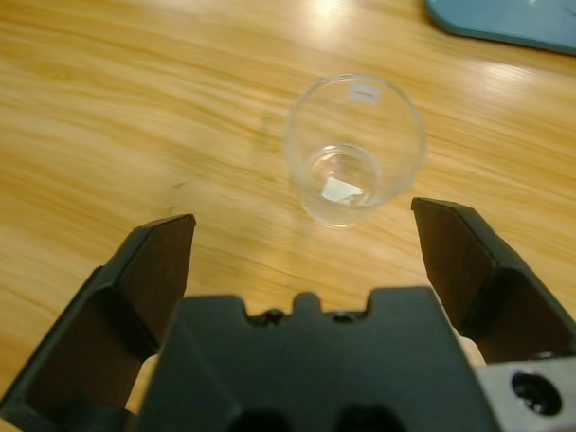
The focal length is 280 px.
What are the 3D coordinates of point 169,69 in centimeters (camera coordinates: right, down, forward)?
(-10.3, -12.6, 25.6)

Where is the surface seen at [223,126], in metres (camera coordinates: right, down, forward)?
(-0.054, -0.074, 0.243)

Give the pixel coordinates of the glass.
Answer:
(354, 160)

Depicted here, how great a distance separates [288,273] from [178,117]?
160 millimetres

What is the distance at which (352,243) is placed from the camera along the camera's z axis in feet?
0.708

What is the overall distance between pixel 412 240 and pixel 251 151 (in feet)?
0.483

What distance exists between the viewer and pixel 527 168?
0.217 m

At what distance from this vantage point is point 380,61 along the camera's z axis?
24.3 centimetres

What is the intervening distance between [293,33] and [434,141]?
0.152 meters

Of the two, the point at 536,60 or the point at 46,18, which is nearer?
the point at 536,60

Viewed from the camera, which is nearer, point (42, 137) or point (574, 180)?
point (574, 180)

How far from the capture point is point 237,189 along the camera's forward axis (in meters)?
0.232

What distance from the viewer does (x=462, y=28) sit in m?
0.233

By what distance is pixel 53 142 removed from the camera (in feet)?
0.824

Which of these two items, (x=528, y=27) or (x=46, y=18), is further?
(x=46, y=18)

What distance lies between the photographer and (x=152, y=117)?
249 millimetres

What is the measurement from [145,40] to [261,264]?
8.86 inches

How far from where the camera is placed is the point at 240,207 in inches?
8.99
